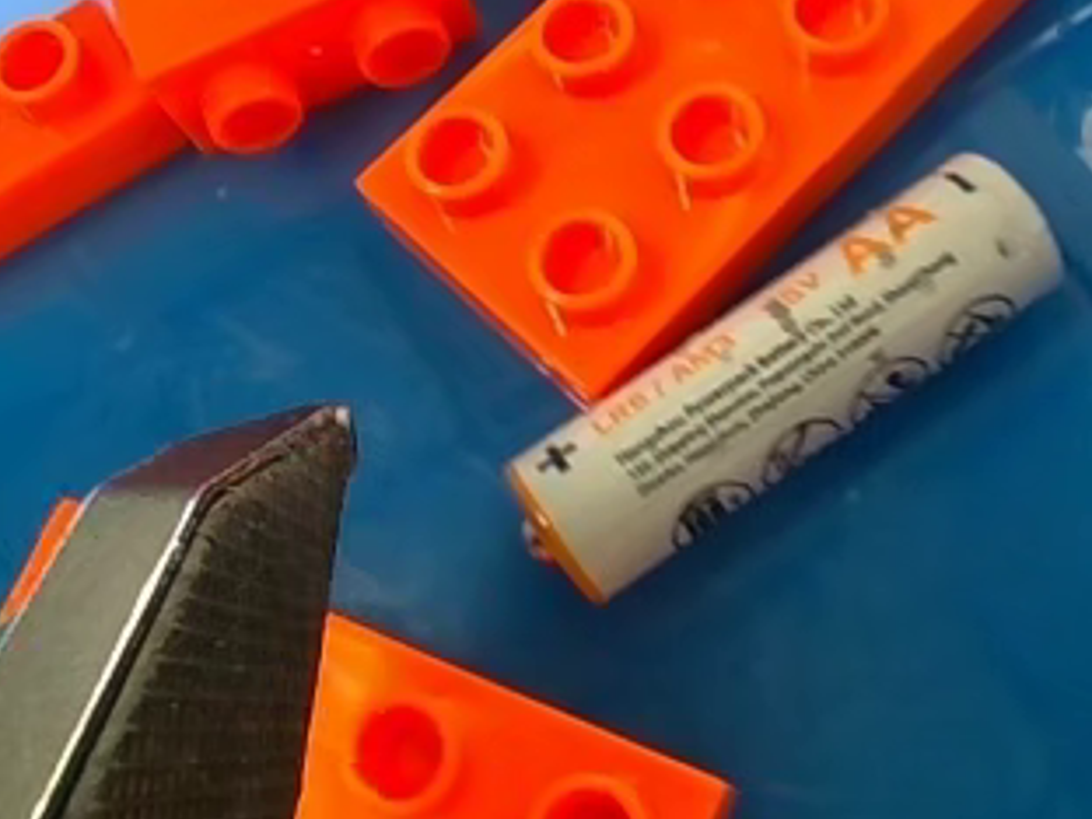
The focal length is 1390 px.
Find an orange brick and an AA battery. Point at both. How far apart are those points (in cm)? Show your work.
Orange brick: pixel (708, 57), depth ≈ 12.6 cm
AA battery: pixel (785, 376), depth ≈ 11.3 cm
Offset across the image ≈ 2.9 cm
Depth offset = 12.6 - 11.3 = 1.3 cm
Distance = √(offset across the image² + depth offset²) = √(2.9² + 1.3²) = 3.2 cm
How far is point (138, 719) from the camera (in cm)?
6.2
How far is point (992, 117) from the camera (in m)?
0.13
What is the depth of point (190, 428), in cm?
13.1
